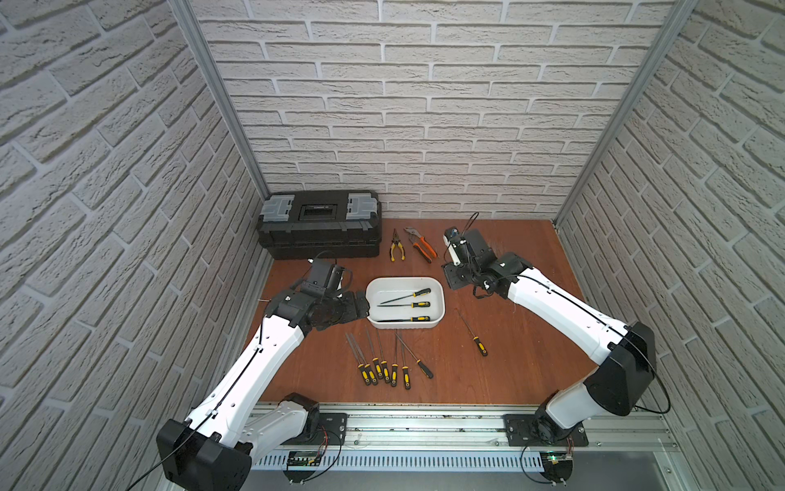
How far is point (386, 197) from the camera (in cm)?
118.3
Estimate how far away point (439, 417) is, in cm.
78.7
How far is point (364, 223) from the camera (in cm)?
97.9
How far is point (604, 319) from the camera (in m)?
0.466
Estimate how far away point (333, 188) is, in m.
1.153
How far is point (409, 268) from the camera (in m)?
1.077
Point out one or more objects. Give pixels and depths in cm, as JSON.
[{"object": "flat file", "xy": [362, 368], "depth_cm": 85.0}, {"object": "black handled round file", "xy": [428, 372], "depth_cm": 83.9}, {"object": "aluminium mounting rail", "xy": [370, 429], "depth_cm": 76.8}, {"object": "yellow handled pliers", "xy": [395, 241], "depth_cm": 114.4}, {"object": "orange handled pliers", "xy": [420, 243], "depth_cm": 114.5}, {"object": "black plastic toolbox", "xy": [346, 223], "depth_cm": 97.9}]
